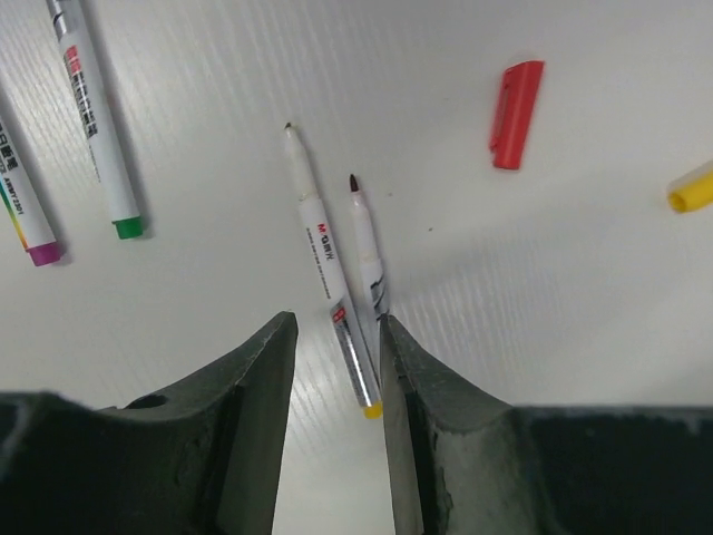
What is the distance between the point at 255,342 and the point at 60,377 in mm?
124

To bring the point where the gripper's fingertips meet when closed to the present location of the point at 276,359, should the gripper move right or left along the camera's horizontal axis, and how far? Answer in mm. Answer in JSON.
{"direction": "left", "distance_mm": 22}

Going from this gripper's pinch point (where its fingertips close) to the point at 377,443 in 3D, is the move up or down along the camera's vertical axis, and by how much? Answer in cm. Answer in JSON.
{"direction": "down", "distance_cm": 6.3}

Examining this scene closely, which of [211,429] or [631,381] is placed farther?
[631,381]

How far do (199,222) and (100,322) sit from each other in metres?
0.060

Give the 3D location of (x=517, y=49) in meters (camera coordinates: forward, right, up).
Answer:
(0.174, 0.065, 0.089)

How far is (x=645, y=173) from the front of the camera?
0.626 feet

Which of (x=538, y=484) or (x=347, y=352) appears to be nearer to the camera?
(x=538, y=484)

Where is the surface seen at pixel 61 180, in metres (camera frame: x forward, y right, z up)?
(0.166, -0.113, 0.035)

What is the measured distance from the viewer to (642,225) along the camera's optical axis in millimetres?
196

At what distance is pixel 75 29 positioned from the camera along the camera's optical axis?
15.4cm

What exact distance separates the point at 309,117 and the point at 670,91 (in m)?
0.154

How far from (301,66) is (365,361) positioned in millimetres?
123

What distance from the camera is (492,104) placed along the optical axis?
17.7cm

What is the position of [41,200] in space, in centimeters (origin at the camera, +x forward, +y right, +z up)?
(16.7, -12.1, 2.7)

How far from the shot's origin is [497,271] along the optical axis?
7.63 inches

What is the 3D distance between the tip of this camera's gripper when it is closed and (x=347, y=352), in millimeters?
43

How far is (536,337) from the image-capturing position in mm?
203

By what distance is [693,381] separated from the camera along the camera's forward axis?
8.62 inches

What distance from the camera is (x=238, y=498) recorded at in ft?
0.267

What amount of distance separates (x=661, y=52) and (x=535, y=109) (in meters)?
0.058

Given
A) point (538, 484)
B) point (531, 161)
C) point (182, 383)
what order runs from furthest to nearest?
1. point (531, 161)
2. point (182, 383)
3. point (538, 484)

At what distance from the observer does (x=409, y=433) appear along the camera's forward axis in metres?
0.071

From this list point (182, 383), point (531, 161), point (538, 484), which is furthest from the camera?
point (531, 161)

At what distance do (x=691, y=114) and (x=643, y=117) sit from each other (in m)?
0.022

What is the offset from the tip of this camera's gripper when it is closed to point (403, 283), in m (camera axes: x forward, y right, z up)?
(0.041, 0.020, 0.013)

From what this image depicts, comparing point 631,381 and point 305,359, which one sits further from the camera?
point 631,381
